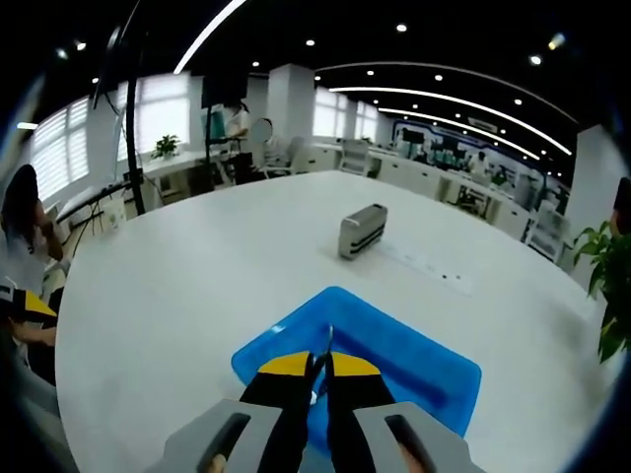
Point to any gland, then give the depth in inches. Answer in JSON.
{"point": null, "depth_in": null}

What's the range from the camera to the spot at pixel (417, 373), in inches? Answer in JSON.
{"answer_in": 6.1}

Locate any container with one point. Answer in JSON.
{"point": [414, 367]}

